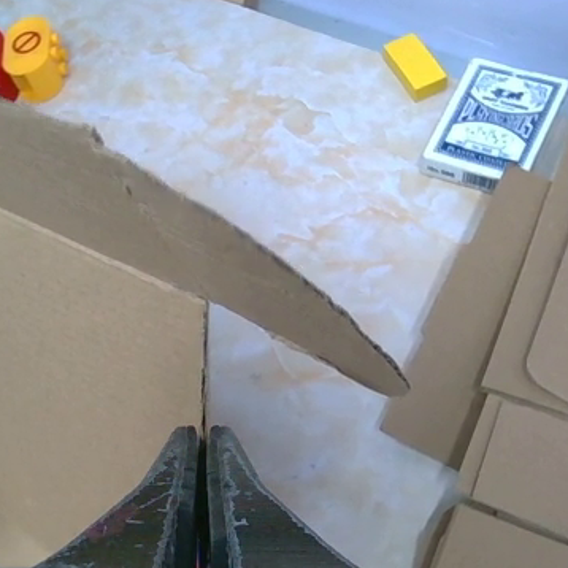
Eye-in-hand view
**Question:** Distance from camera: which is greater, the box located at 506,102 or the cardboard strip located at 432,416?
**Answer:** The box

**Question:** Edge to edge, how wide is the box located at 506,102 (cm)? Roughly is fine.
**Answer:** 7 cm

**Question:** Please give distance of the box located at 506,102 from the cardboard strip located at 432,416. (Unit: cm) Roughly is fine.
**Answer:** 22 cm

